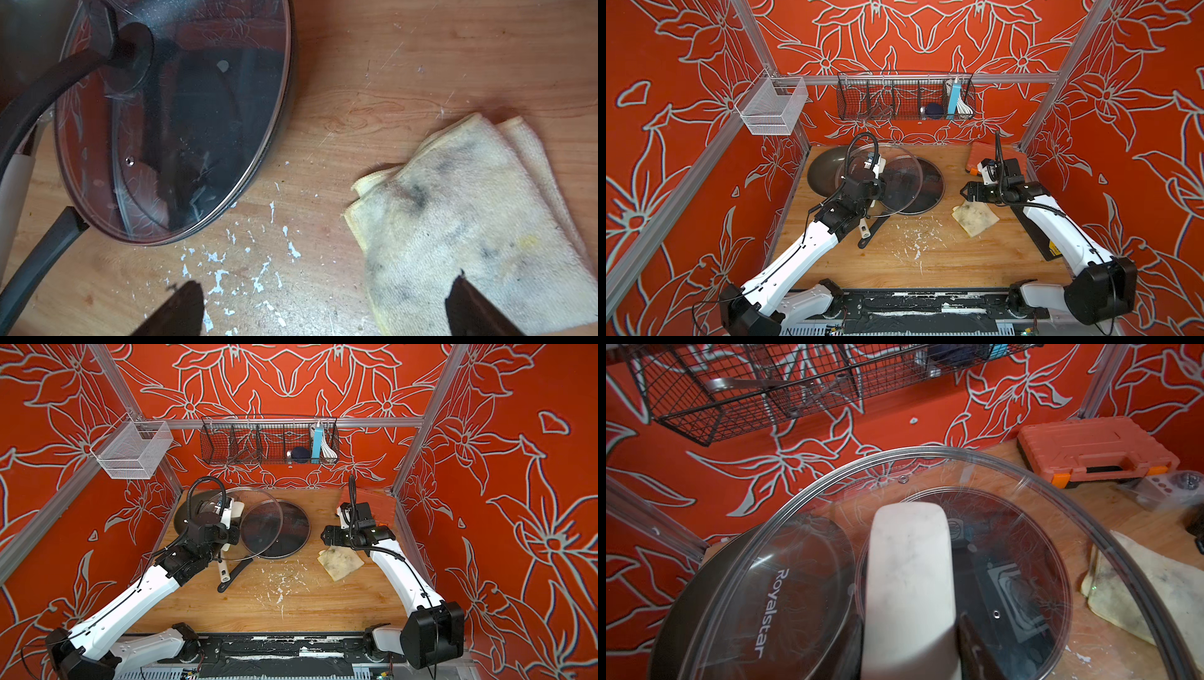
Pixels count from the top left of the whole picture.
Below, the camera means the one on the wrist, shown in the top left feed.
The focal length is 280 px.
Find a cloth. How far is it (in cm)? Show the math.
Pixel: (467, 238)
Edge pixels: (367, 295), (567, 205)
Apparent size = √((567 - 367)² + (295 - 205)²) = 219 px
Actual size ≈ 16.8 cm
Depth = focal length · actual size / apparent size = 280 · 16.8 / 219 = 21.5 cm
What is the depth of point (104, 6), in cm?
22.3
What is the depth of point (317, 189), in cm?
28.9
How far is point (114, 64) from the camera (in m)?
0.251
